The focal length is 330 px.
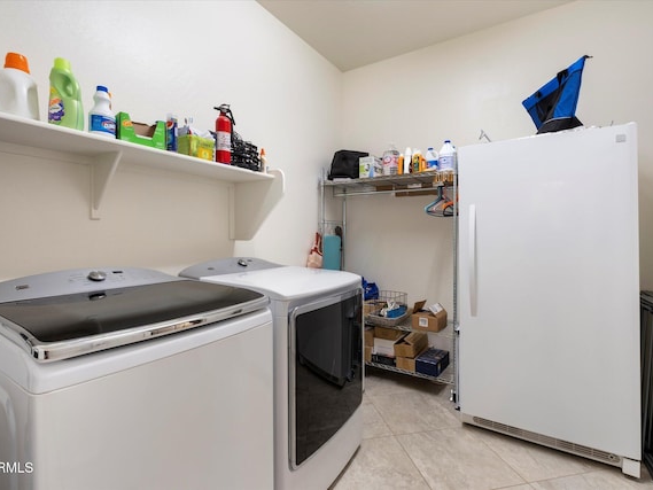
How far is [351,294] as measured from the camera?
1.57m

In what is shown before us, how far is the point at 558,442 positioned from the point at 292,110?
104 inches

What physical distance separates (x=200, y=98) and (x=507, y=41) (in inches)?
88.7

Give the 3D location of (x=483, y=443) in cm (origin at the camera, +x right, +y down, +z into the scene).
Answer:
(87, 111, 186)

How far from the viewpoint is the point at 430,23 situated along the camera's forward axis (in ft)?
8.06

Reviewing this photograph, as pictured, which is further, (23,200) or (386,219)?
(386,219)

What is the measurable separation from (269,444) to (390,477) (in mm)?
799

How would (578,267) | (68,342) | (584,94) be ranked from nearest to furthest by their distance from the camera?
(68,342) < (578,267) < (584,94)

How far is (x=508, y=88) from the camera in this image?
247 centimetres

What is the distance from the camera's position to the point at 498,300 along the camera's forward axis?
6.18 feet

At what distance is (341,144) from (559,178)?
1.92m

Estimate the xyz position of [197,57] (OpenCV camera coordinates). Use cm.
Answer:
(-69, -100, 174)

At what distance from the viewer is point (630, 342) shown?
1.59m

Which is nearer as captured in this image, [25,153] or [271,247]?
[25,153]

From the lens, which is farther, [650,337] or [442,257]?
[442,257]

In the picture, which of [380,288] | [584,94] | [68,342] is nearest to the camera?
[68,342]

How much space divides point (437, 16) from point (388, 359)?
8.35 feet

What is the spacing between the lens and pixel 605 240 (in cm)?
163

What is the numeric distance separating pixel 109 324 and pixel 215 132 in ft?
3.61

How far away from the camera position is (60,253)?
1.21 meters

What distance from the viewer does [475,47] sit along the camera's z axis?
8.46ft

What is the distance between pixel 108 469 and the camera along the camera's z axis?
663 mm

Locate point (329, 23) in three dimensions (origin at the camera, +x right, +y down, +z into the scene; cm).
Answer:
(2, -163, 243)
